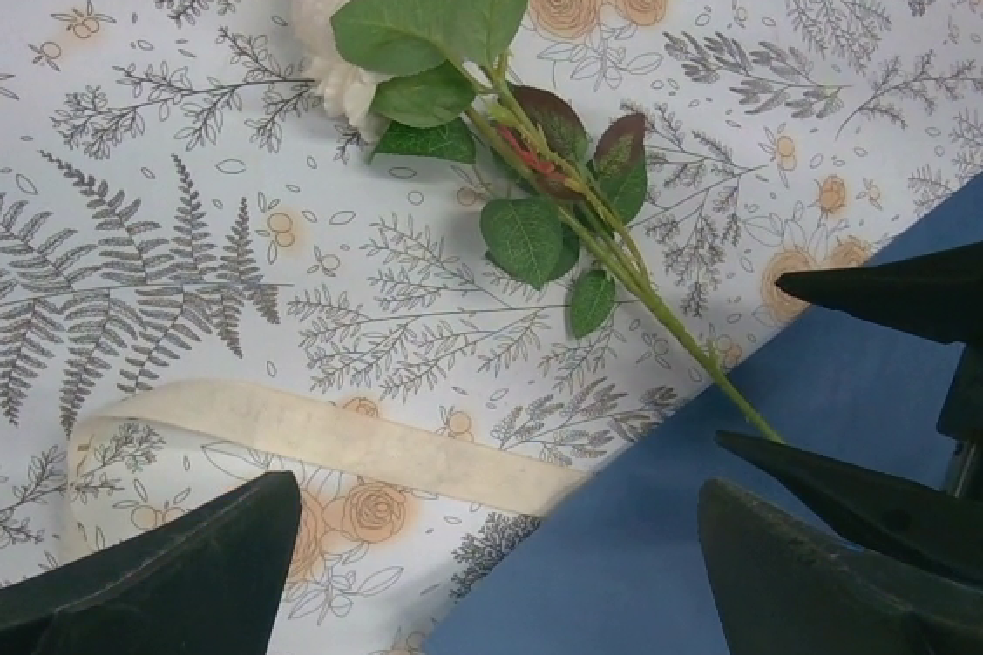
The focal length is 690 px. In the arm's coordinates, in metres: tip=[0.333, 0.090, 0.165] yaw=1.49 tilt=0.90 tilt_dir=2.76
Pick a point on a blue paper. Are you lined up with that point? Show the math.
Blue paper: at (656, 647)
Where the gripper would land, going straight down: (378, 440)
Error right in the picture ~ 0.134 m
Error up in the picture ~ -0.105 m
Picture right, in the arm's axes = (cos(yaw), sin(yaw)) = (cos(1.49), sin(1.49)) = (0.081, 0.997)
Picture up, in the arm's axes = (-sin(yaw), cos(yaw)) = (-0.997, 0.081)
Move = error right * picture right + error up * picture up = 0.134 * (0.081, 0.997) + (-0.105) * (-0.997, 0.081) = (0.116, 0.125) m
Target = tip + move = (0.333, 0.090) + (0.116, 0.125) = (0.449, 0.215) m
Length of the move = sqrt(0.116**2 + 0.125**2) = 0.171 m
Lined up (within 0.02 m)? 0.171 >= 0.02, so no
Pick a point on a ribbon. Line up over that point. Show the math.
Ribbon: at (307, 439)
Where the gripper would land, going straight down: (378, 440)
Error right in the picture ~ -0.029 m
Error up in the picture ~ 0.001 m
Picture right, in the arm's axes = (cos(yaw), sin(yaw)) = (cos(1.49), sin(1.49)) = (0.081, 0.997)
Picture up, in the arm's axes = (-sin(yaw), cos(yaw)) = (-0.997, 0.081)
Move = error right * picture right + error up * picture up = -0.029 * (0.081, 0.997) + 0.001 * (-0.997, 0.081) = (-0.003, -0.029) m
Target = tip + move = (0.333, 0.090) + (-0.003, -0.029) = (0.330, 0.061) m
Length of the move = sqrt((-0.003)**2 + (-0.029)**2) = 0.029 m
Lined up to begin with (within 0.02 m)? 0.029 >= 0.02, so no
